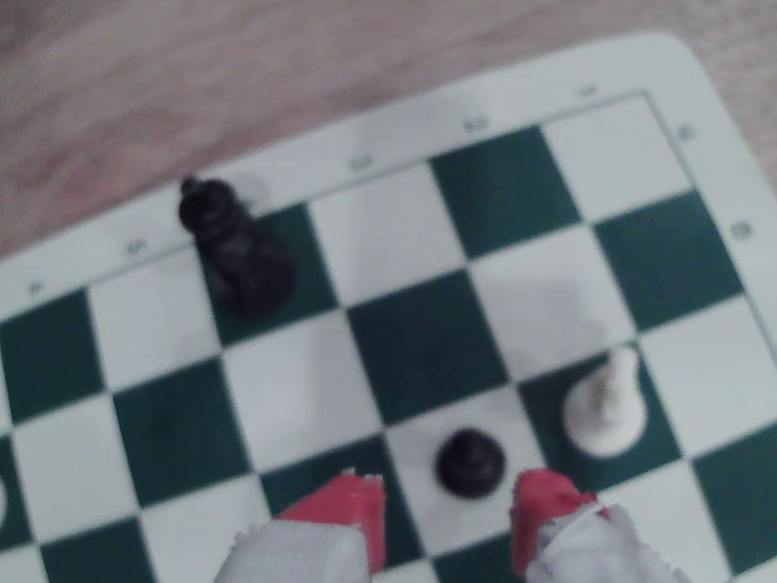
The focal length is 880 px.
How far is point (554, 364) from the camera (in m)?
0.242
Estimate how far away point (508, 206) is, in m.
0.258
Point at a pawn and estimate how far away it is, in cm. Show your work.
Pixel: (470, 460)
Edges: (445, 439), (495, 489)
Size in the image = √((495 − 445)² + (489 − 439)²) = 71 px
True size ≈ 1.8 cm
Depth = focal length × true size / size in the image = 880 × 1.8 / 71 = 22.3 cm
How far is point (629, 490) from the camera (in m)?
0.228
